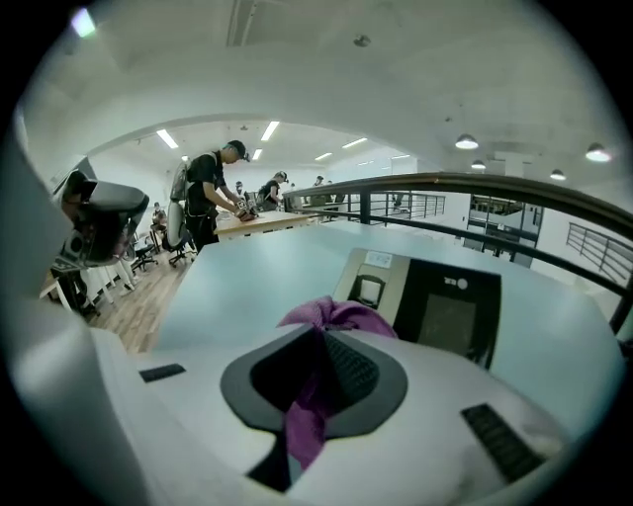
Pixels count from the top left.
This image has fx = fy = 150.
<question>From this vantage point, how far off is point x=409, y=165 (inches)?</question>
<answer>158.8 in</answer>
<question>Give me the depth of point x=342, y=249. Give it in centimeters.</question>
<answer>46.4 cm</answer>
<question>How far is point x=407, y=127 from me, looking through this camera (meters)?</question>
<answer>2.505 m</answer>
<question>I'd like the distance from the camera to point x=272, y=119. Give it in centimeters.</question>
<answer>165.5 cm</answer>
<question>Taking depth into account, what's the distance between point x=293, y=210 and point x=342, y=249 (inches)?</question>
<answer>65.1 in</answer>
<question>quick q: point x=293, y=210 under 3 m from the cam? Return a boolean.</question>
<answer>True</answer>
